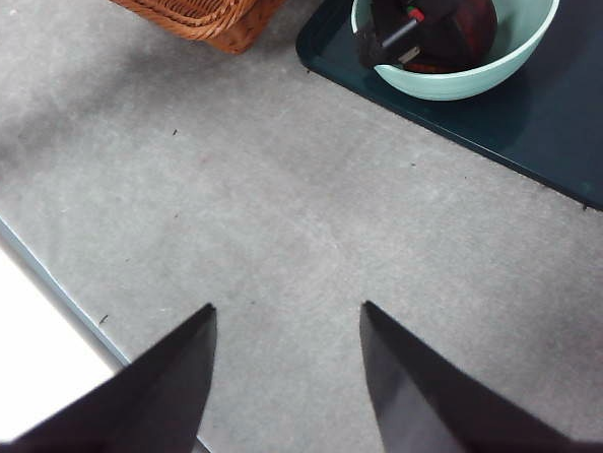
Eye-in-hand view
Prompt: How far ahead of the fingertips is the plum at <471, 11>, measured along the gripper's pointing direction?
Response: The plum at <471, 11> is 18.7 cm ahead.

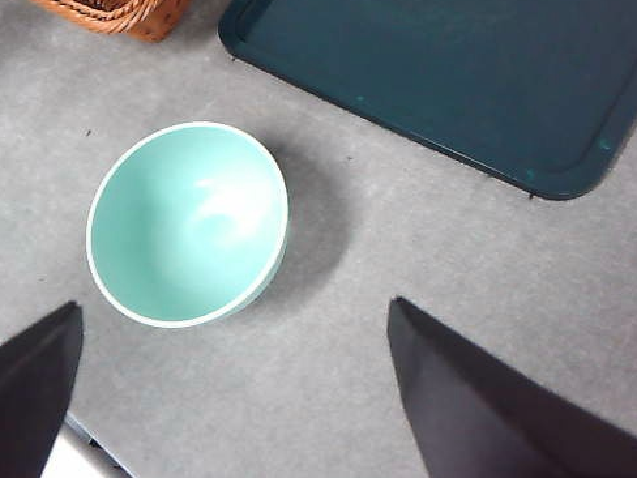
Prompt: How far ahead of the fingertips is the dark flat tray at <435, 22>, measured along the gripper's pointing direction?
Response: The dark flat tray at <435, 22> is 28.9 cm ahead.

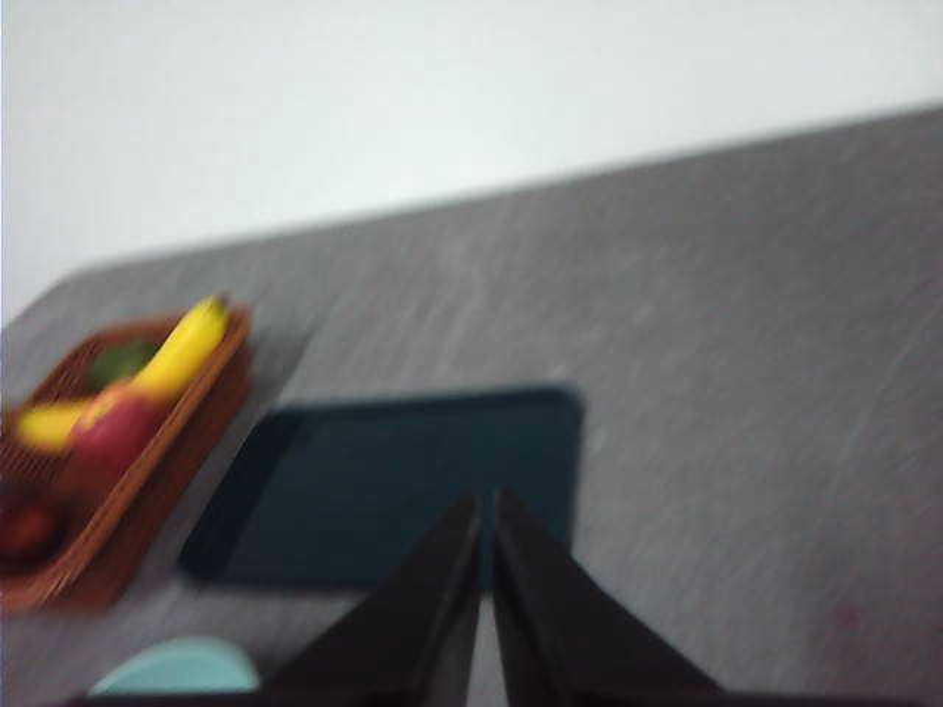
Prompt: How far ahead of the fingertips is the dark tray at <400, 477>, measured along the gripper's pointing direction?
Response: The dark tray at <400, 477> is 28.7 cm ahead.

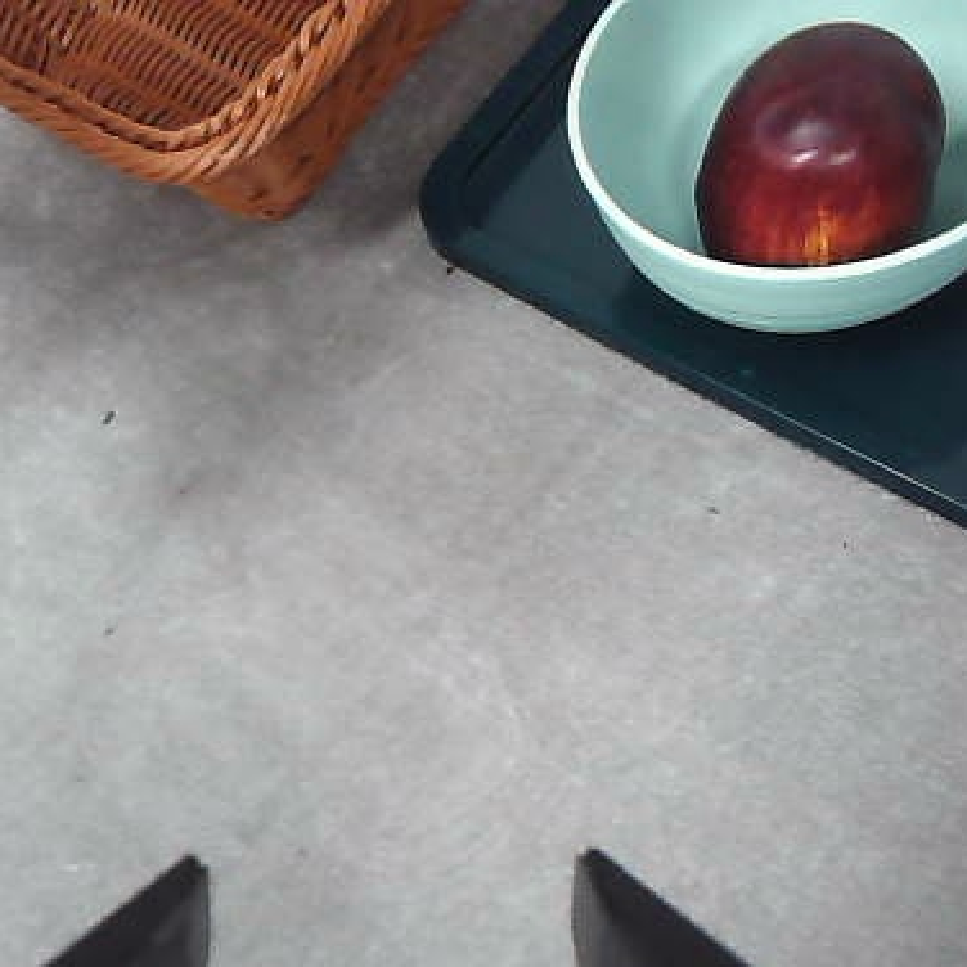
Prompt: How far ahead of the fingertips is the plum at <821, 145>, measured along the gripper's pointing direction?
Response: The plum at <821, 145> is 19.1 cm ahead.

